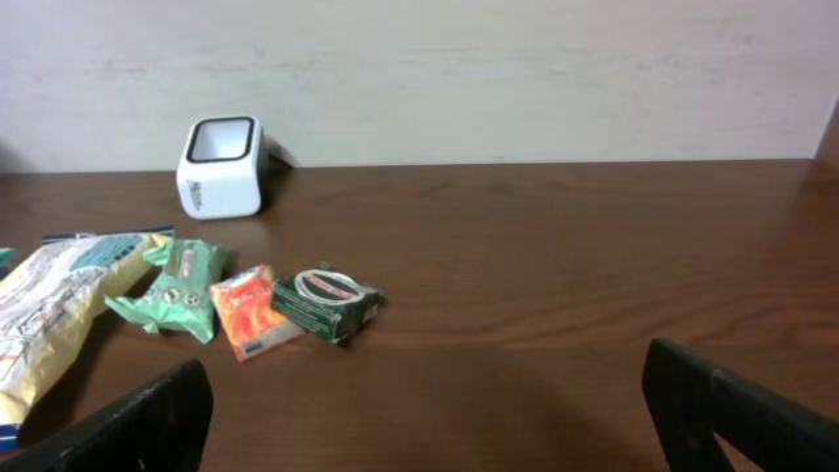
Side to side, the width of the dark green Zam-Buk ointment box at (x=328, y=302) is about 0.071 m.
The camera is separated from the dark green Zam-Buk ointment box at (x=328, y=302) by 0.311 m.
